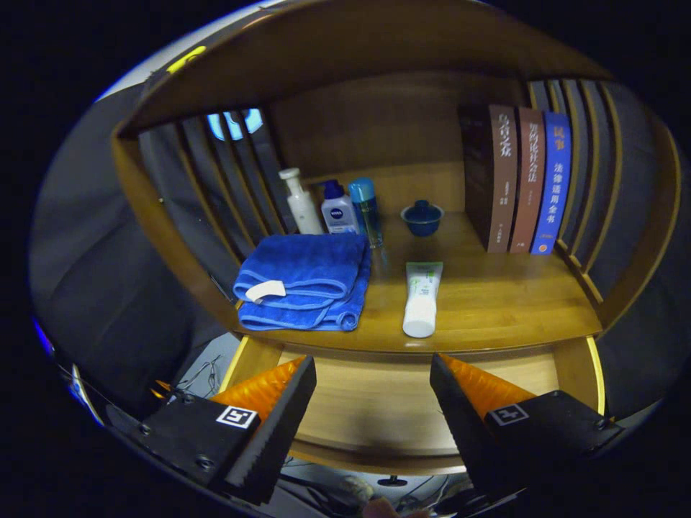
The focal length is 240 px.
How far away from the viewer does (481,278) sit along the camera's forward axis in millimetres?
297

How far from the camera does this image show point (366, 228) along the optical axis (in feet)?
1.327

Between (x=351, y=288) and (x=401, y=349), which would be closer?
(x=401, y=349)

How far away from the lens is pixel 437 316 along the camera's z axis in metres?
0.267

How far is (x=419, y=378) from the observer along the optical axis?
295mm

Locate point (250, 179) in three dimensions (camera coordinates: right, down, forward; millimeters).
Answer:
(-188, -177, 411)

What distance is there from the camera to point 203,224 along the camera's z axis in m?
1.091

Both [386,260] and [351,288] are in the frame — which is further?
[386,260]

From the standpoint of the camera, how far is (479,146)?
27.3cm

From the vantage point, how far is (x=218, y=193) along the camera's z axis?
1.131 ft

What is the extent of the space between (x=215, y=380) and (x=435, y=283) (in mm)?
1217

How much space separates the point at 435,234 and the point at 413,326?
25.0 cm

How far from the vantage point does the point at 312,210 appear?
0.429 m

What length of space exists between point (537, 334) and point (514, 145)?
10.75 inches

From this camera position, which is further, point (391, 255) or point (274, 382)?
point (391, 255)

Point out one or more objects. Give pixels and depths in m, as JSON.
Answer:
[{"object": "pulled-out drawer", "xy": [376, 403], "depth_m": 0.280}]

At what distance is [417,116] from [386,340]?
439 millimetres

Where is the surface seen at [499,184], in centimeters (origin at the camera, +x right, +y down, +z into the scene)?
(20.4, -12.0, 25.4)
